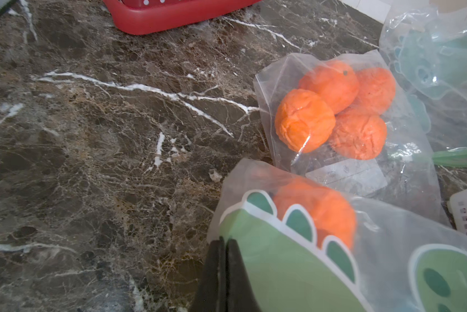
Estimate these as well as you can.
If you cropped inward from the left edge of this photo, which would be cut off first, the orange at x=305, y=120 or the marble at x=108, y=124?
the marble
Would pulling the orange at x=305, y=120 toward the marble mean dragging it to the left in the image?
yes
